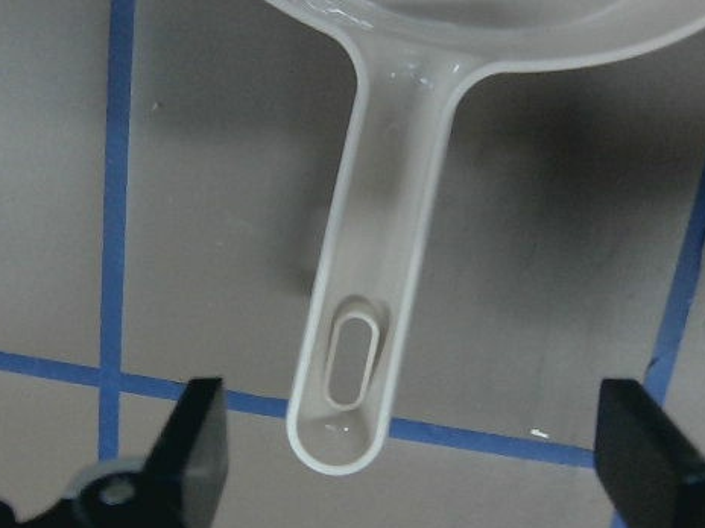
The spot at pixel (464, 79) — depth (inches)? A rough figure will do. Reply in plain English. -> The spot at pixel (464, 79) lies at roughly 10 inches from the camera.
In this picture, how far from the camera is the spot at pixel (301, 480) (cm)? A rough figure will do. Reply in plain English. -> Measured from the camera, the spot at pixel (301, 480) is 32 centimetres away.
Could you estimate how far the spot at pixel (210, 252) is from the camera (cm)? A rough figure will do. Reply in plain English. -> Seen from the camera, the spot at pixel (210, 252) lies at a depth of 30 centimetres.
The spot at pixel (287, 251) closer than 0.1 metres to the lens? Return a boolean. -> false
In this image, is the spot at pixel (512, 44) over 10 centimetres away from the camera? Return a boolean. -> true
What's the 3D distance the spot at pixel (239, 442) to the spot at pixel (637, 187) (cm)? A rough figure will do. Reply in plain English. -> Taking depth into account, the spot at pixel (239, 442) and the spot at pixel (637, 187) are 20 centimetres apart.
